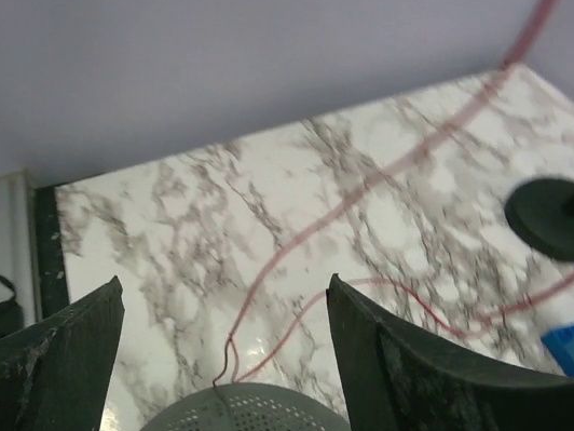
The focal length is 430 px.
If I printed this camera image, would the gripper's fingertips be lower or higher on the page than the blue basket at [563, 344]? higher
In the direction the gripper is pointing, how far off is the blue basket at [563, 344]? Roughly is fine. 3 in
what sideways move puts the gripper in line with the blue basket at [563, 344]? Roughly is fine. 11 in to the right
